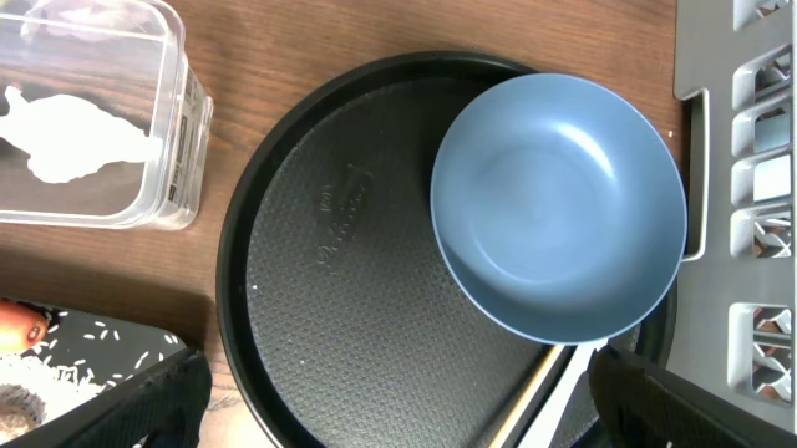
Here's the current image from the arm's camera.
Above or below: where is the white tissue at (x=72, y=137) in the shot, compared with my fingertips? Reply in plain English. In the shot, the white tissue at (x=72, y=137) is above the fingertips.
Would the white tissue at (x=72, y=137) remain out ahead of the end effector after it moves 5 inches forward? yes
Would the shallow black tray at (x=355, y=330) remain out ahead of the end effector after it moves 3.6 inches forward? yes
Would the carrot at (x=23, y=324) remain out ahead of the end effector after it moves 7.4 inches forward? no
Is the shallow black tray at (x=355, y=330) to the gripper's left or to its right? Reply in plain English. Compared with the jaws, the shallow black tray at (x=355, y=330) is off to the left.
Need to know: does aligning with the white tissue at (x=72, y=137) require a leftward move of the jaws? yes
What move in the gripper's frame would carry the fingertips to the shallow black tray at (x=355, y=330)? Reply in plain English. In the end effector's own frame, reaching the shallow black tray at (x=355, y=330) takes a move of 3.5 centimetres left, 13.8 centimetres down and 17.2 centimetres forward.
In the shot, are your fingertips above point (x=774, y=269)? No.
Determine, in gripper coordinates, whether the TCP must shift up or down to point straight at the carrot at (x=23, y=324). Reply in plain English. To aim directly at the carrot at (x=23, y=324), the end effector must shift, in its own frame, down.
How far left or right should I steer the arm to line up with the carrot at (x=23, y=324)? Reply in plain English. Measured sideways from the fingers, the position of the carrot at (x=23, y=324) is 24.3 centimetres left.
